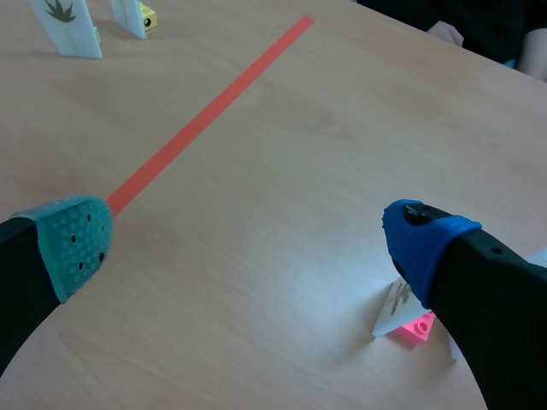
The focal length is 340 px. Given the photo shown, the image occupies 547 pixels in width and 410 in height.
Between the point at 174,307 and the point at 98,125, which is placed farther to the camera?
the point at 98,125

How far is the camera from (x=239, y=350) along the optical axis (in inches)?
10.60

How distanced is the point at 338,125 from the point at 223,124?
13.9 cm

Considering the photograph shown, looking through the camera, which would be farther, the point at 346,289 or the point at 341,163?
the point at 341,163

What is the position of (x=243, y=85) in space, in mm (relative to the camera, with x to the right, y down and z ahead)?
(-46, -150, 425)

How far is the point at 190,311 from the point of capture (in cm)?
28.0

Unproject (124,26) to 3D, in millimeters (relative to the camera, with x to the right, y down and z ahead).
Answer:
(-211, -242, 451)

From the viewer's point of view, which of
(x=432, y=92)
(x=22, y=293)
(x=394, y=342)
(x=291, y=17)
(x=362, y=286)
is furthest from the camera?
(x=291, y=17)

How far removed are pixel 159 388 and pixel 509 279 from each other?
259 mm

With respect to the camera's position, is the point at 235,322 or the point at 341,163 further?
the point at 341,163

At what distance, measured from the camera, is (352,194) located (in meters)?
0.359

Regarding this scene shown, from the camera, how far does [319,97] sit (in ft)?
1.411

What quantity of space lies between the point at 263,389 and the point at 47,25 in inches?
17.80

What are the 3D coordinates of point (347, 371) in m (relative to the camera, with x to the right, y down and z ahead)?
(0.056, 0.138, 0.270)

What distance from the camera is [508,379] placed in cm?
7.0

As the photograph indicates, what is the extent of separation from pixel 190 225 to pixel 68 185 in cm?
12.8

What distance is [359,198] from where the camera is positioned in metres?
0.358

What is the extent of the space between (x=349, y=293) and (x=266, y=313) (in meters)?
0.078

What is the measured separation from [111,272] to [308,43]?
0.400 m

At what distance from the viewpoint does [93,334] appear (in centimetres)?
26.3

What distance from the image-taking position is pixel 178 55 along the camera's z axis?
0.440m

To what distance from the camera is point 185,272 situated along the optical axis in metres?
0.296

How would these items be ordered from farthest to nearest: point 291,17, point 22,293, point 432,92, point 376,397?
point 291,17
point 432,92
point 376,397
point 22,293
